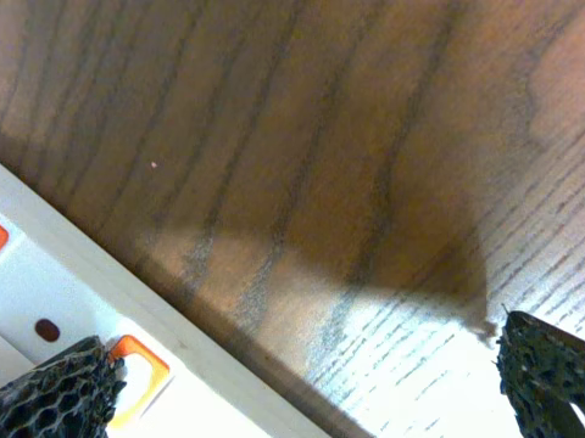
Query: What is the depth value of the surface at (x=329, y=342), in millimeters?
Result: 112 millimeters
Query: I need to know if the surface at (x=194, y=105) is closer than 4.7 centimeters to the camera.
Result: nope
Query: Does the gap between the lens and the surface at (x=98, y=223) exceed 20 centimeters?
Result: nope
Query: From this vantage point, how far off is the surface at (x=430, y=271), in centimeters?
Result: 10.3 centimeters
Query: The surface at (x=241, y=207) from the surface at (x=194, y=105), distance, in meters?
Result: 0.029 meters
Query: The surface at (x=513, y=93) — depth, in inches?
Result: 3.6 inches
